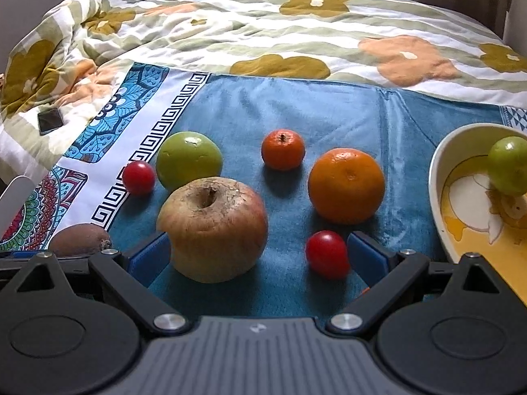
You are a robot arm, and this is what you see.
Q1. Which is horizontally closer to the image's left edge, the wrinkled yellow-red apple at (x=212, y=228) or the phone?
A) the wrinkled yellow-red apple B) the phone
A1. B) the phone

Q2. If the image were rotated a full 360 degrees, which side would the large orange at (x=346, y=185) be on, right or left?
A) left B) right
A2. B) right

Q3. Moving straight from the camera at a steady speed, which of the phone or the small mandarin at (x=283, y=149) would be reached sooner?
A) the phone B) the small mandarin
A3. B) the small mandarin

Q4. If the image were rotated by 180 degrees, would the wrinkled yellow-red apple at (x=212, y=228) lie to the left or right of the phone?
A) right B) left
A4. B) left

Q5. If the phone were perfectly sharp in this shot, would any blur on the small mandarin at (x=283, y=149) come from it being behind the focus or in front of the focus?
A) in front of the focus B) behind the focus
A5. A) in front of the focus

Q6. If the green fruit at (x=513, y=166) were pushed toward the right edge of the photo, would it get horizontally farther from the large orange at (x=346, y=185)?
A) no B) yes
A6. B) yes

